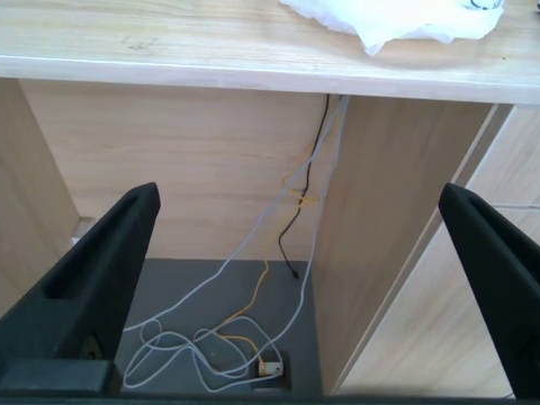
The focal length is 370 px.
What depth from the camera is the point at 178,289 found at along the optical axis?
50.92 inches

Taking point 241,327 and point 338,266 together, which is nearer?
point 338,266

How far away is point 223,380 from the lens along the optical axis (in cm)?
111.3

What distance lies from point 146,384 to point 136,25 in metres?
1.034

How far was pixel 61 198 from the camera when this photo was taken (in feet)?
3.561

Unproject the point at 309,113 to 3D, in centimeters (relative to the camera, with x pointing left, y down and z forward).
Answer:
(-10.0, -22.1, 94.6)

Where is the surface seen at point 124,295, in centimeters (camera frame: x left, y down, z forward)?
(3.9, 2.5, 10.3)

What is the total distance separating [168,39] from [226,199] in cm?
82.0

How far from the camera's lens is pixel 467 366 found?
797mm

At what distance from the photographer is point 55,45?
0.343 metres

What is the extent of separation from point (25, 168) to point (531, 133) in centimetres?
101.6

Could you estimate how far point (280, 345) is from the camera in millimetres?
1184

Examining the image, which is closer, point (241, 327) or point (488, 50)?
point (488, 50)

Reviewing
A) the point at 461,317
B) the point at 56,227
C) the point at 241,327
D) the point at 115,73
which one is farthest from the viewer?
the point at 241,327

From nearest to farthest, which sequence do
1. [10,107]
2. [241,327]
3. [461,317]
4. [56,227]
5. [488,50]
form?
[488,50] → [461,317] → [10,107] → [56,227] → [241,327]

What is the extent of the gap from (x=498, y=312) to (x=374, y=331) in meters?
0.651

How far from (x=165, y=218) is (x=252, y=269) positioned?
1.160ft

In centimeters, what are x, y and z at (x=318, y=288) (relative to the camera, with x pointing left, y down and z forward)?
(-15.8, 27.8, 121.1)

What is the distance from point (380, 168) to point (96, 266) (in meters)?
0.651

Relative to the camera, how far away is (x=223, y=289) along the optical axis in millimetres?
1298

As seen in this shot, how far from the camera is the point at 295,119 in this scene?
0.960 meters

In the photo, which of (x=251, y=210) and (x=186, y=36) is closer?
(x=186, y=36)

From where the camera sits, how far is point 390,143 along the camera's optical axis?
2.134 feet
